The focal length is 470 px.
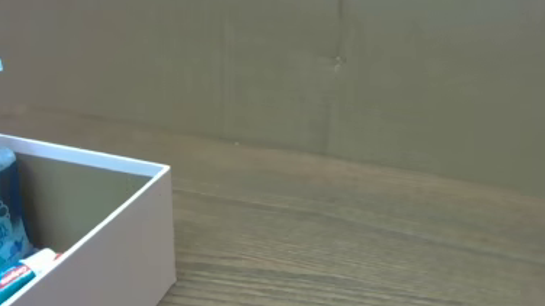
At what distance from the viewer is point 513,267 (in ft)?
1.39

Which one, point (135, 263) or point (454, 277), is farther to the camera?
point (454, 277)

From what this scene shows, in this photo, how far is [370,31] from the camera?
1.824 ft

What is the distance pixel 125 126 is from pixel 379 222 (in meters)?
0.39

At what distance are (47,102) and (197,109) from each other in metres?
0.24

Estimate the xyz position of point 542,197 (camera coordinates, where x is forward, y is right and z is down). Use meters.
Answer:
(0.561, 0.346, 0.057)

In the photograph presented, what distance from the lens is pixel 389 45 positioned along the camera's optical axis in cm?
55.6

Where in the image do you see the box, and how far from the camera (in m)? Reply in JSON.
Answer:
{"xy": [89, 279], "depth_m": 0.271}

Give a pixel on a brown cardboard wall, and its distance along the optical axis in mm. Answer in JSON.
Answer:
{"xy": [452, 48], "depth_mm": 535}

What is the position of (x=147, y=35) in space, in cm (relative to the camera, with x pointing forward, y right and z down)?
(64.6, -16.0, -15.2)

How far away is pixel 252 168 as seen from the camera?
591 millimetres

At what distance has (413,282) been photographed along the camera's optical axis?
400 mm

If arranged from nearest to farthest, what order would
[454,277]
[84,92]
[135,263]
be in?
[135,263] < [454,277] < [84,92]

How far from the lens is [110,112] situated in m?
0.71

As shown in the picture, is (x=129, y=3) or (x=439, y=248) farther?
(x=129, y=3)

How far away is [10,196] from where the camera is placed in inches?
14.22

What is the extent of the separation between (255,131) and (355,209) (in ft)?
0.67

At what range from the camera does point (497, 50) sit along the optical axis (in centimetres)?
51.9

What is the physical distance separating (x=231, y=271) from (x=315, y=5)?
1.086ft
